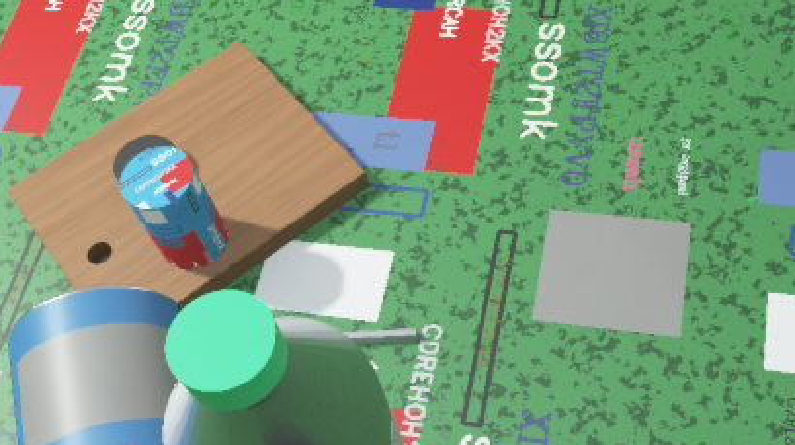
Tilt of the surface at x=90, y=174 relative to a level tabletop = 0 degrees
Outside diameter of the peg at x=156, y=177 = 0.032 meters
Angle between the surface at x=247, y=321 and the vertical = 90 degrees
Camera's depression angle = 56 degrees
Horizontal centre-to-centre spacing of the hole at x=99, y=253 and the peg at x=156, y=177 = 0.047 meters
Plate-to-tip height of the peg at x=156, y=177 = 0.053 meters
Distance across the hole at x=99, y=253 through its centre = 0.012 meters
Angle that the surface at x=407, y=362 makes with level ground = 0 degrees
